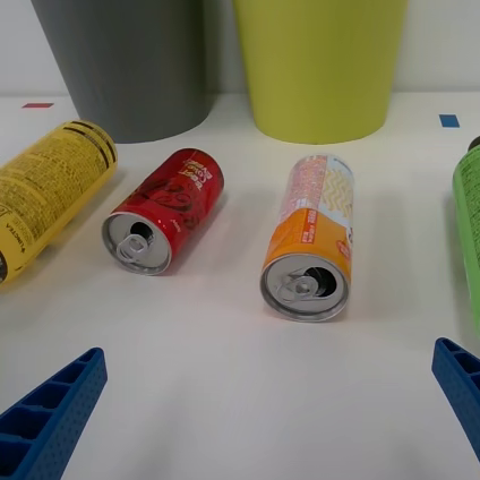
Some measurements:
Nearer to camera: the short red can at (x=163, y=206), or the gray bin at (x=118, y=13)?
Looks like the short red can.

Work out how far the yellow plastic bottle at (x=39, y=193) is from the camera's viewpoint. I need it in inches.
Its depth is about 12.7 in.

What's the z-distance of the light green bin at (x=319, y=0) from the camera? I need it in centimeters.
Maybe 38.3 cm.

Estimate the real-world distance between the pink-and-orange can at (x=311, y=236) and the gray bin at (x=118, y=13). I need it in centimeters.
30.8 cm or so.

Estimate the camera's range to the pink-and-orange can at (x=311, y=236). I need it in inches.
That's 10.1 in.

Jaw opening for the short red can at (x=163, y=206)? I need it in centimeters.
Looks like 5.2 cm.

